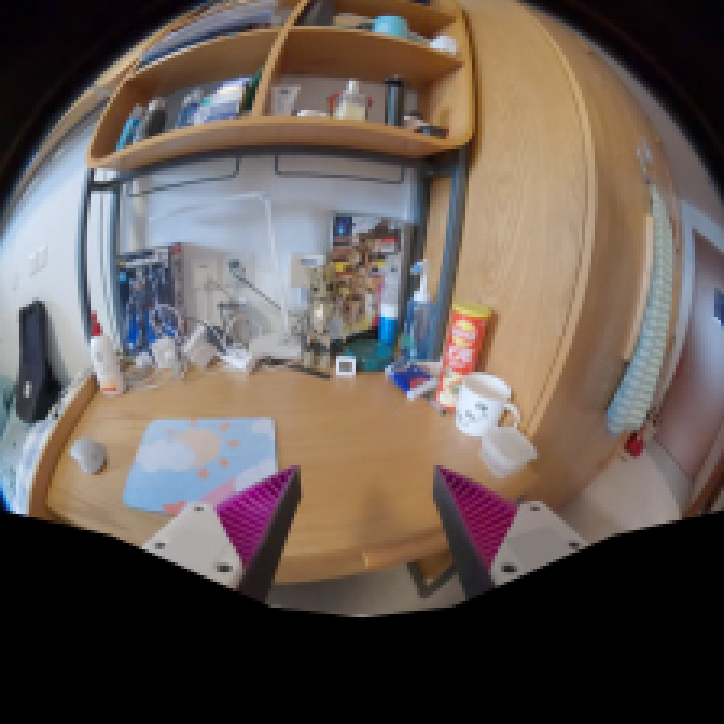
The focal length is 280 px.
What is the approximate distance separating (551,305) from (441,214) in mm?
399

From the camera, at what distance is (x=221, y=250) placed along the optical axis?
637 mm

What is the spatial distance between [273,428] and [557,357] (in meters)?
0.490

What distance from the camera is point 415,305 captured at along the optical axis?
26.30 inches

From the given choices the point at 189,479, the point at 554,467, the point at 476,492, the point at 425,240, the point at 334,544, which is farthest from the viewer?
the point at 425,240

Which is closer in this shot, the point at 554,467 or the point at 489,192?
the point at 489,192

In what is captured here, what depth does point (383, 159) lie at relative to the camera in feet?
1.731

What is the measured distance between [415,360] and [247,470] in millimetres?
491

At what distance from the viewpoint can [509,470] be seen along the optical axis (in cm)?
38.6

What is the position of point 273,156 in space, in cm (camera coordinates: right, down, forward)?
(-23.0, -52.3, 55.4)

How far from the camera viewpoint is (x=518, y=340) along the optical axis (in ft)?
1.481

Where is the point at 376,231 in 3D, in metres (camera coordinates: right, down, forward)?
(0.035, -0.327, 0.660)

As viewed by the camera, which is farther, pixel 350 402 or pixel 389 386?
pixel 389 386

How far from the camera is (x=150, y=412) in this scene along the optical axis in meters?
0.448

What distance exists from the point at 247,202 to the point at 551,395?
0.793 meters

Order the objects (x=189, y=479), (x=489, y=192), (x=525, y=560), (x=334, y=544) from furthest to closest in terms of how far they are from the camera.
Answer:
(x=489, y=192), (x=189, y=479), (x=334, y=544), (x=525, y=560)

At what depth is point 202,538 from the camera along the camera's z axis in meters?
0.070

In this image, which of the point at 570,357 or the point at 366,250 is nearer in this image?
the point at 570,357

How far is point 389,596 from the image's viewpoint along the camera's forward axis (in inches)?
29.89

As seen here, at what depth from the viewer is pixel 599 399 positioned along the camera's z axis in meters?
0.468

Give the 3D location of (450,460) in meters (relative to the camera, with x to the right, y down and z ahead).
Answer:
(0.146, 0.165, 0.434)

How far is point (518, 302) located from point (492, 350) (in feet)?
0.391

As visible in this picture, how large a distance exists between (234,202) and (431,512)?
789 mm
